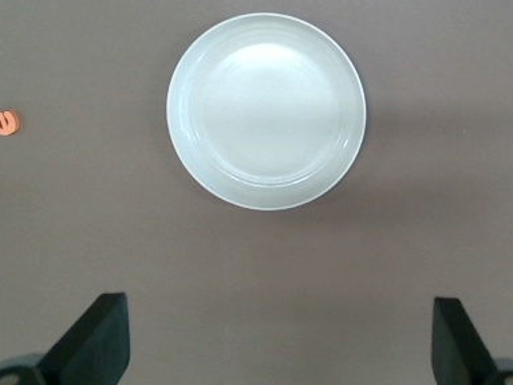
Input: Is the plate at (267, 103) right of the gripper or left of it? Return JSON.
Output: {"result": "left"}
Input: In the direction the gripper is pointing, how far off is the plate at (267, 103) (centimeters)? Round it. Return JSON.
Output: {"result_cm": 37}
